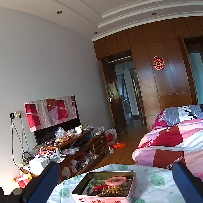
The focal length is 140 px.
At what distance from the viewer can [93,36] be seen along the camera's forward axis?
346.5 cm

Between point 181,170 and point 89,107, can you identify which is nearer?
point 181,170

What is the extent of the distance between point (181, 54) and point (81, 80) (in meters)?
2.32

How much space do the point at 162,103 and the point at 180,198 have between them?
9.567 feet

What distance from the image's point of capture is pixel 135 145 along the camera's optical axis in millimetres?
2339

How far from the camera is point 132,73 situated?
13.619 feet

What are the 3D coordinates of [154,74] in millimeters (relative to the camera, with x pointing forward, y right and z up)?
(2934, 1215, 655)

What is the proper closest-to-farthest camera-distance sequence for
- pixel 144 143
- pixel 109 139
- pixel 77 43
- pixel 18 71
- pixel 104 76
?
1. pixel 144 143
2. pixel 18 71
3. pixel 109 139
4. pixel 77 43
5. pixel 104 76

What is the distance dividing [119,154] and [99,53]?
2683 mm

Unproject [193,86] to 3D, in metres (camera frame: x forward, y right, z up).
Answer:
(2.379, 1.898, 0.402)

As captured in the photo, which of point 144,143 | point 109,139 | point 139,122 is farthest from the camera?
point 139,122

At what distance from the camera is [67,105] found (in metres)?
2.04

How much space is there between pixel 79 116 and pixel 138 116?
2645 millimetres

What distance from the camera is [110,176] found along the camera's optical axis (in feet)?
1.50

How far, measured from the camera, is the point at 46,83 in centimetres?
201.0

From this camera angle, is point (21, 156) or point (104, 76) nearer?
point (21, 156)

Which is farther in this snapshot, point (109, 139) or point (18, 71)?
point (109, 139)

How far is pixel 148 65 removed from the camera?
299.6 cm

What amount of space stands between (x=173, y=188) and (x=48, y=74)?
7.160ft

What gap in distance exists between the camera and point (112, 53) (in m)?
3.40

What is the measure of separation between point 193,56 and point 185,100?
1.52 meters

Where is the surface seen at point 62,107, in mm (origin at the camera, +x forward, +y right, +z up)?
(1936, -576, -80)

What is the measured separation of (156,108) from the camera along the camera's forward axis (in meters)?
2.99
